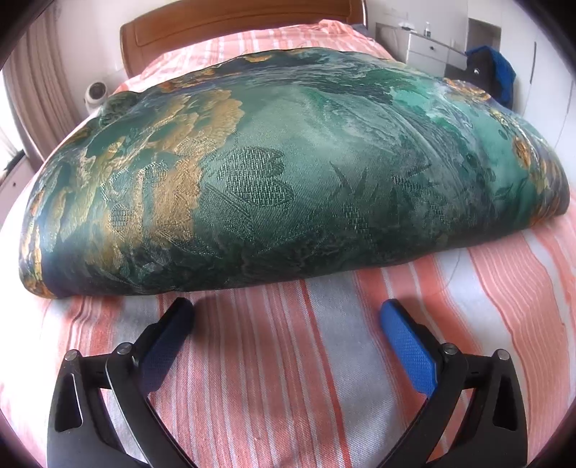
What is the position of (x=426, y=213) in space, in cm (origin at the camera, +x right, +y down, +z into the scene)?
(6.6, -1.3, 8.9)

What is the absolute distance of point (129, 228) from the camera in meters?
0.087

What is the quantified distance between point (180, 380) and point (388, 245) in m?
0.126

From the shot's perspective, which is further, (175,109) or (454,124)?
(175,109)

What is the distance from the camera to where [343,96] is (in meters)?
0.096

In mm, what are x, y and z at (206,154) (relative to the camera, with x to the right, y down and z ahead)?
(-35, -38, 88)

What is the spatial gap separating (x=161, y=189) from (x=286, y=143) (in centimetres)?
5.8

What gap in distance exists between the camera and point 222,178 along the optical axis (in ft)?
0.279

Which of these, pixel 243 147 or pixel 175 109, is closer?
pixel 243 147

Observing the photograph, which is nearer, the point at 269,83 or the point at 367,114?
the point at 367,114

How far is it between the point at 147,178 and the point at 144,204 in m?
0.013

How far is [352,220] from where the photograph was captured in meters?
0.089

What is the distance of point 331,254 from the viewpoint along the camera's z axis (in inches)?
3.78

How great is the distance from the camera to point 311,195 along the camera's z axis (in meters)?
0.086

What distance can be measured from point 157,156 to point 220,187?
4.1 cm

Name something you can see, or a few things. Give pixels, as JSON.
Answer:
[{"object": "striped bedsheet", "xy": [274, 360]}, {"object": "white dresser", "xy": [428, 50]}]

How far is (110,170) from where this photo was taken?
9.0 cm

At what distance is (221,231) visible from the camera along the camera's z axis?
88mm
